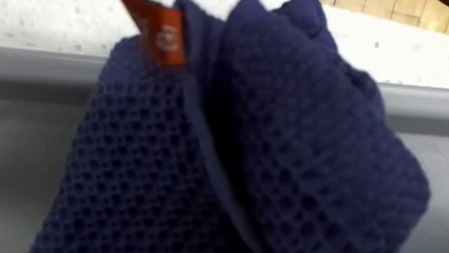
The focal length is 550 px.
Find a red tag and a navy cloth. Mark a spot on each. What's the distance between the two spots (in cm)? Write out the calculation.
Red tag: at (156, 18), depth: about 14.2 cm
Navy cloth: at (240, 160), depth: about 13.8 cm
Offset in the image plane: about 4.3 cm
Depth offset = 14.2 - 13.8 = 0.4 cm
Straight-line distance = sqrt(offset in the image plane^2 + depth offset^2) = sqrt(4.3^2 + 0.4^2) = 4.3 cm
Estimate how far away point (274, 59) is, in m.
0.132
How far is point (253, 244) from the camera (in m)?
0.134
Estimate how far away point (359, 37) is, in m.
0.220
